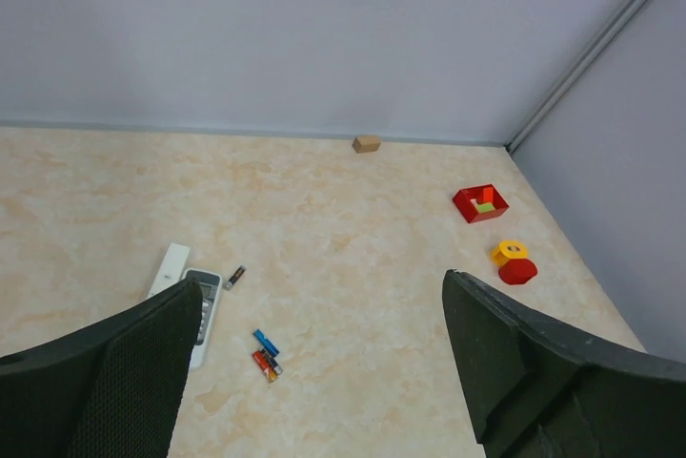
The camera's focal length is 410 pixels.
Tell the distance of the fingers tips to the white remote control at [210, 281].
Roughly 44.3 centimetres

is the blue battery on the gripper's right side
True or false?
False

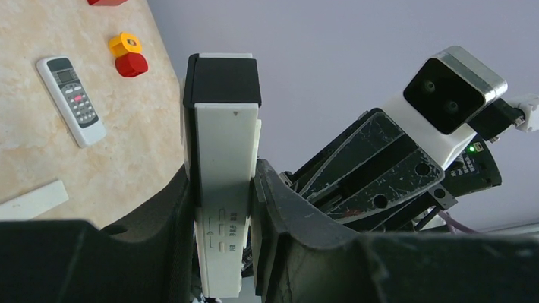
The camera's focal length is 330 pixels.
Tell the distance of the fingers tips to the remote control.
Roughly 38.9 centimetres

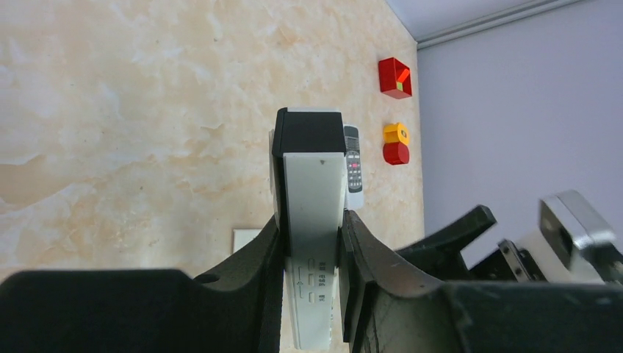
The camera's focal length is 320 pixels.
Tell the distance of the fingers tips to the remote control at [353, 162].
Roughly 35.2 centimetres

